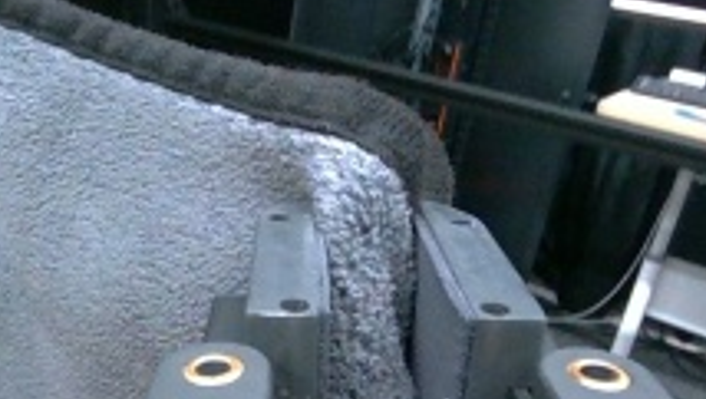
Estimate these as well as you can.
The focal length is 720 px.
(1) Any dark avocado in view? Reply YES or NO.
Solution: NO
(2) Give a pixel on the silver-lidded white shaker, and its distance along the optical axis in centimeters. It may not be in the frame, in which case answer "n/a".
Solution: n/a
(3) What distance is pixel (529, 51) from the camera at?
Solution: 176.3 centimeters
